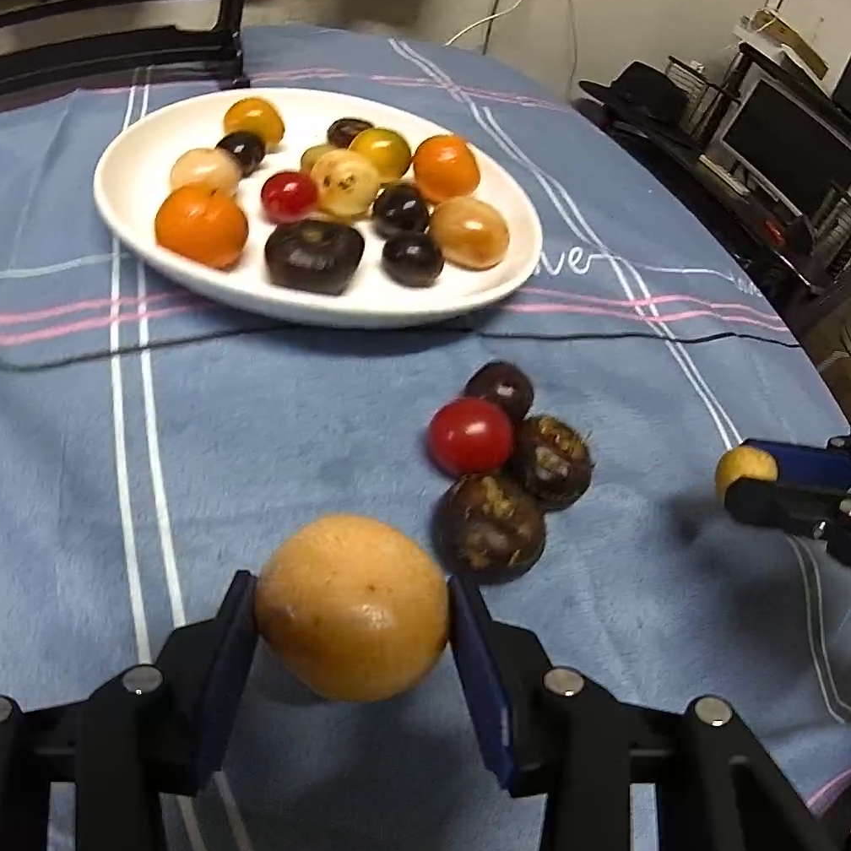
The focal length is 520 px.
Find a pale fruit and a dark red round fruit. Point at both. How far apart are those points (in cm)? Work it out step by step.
Pale fruit: pixel (353, 609), depth ≈ 10.2 cm
Dark red round fruit: pixel (470, 437), depth ≈ 19.1 cm
Difference in the image plane ≈ 5.8 cm
Depth difference = 19.1 − 10.2 = 8.9 cm
Total distance = √(difference in the image plane² + depth difference²) = √(5.8² + 8.9²) = 10.6 cm
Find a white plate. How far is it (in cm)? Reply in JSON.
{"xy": [132, 167], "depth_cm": 25.1}
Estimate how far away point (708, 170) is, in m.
0.844
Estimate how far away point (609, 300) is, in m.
0.295
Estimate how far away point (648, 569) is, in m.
0.196
